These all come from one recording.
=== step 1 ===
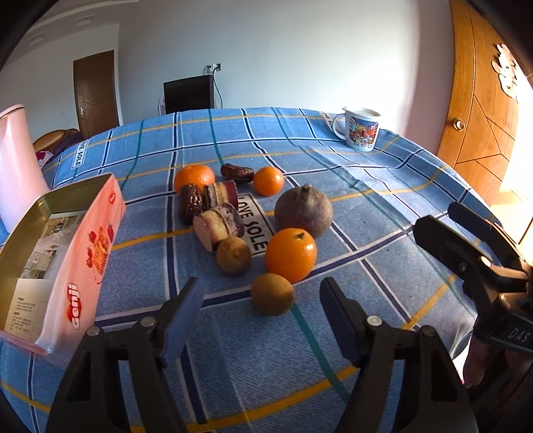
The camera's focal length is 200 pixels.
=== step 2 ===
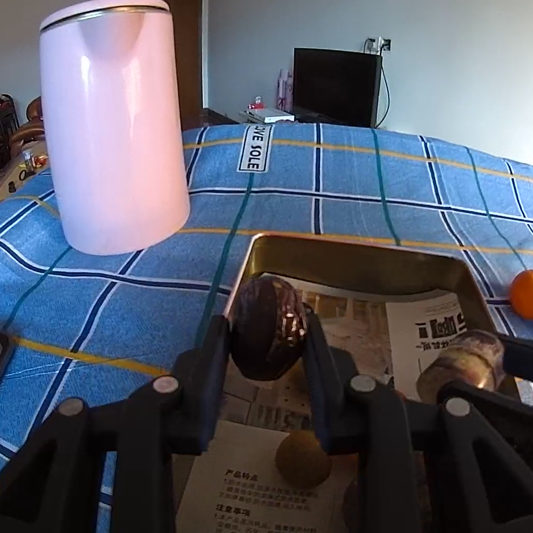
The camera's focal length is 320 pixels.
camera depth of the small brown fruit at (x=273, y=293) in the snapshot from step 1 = 11.4 cm.
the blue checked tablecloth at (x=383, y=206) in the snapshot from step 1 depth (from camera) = 22.2 cm.
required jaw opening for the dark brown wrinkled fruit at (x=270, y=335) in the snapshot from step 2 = 2.6 cm.
